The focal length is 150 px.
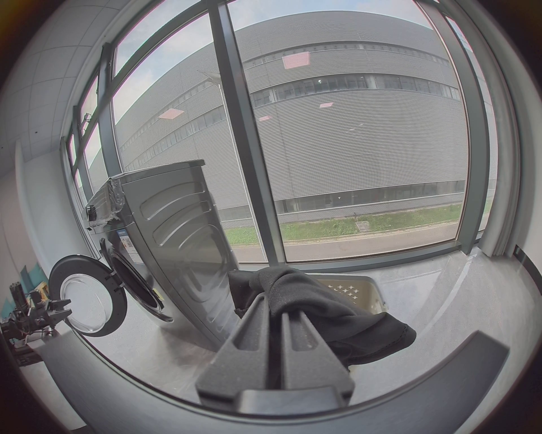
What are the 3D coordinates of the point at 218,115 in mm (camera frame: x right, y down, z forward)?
(-304, -571, 709)

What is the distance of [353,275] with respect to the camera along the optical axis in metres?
0.440

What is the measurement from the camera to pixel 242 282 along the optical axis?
10.8 cm

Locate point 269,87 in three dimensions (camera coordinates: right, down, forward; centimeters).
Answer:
(-1.4, -65.5, 59.8)

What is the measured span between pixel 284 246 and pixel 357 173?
0.637 m

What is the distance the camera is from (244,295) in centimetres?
10.8

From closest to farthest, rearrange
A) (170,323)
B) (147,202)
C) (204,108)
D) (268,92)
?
1. (147,202)
2. (170,323)
3. (268,92)
4. (204,108)

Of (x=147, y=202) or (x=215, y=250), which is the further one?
(x=215, y=250)

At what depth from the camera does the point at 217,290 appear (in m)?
0.561

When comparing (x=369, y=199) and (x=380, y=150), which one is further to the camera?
(x=369, y=199)

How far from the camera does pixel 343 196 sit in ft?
2.504

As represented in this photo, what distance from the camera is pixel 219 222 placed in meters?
0.654

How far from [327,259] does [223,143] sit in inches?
38.99

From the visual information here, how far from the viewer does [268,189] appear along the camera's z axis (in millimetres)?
798

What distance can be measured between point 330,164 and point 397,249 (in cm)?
76.1

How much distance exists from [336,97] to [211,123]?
2.273ft

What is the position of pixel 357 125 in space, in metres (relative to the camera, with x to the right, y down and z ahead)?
(0.423, -0.450, 0.591)

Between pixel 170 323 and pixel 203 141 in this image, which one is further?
pixel 203 141

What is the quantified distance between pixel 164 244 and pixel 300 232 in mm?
740

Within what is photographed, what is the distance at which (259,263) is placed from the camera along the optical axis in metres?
1.090

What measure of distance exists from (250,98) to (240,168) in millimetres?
391

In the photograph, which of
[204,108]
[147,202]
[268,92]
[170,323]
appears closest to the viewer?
[147,202]

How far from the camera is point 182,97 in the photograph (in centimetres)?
70.9
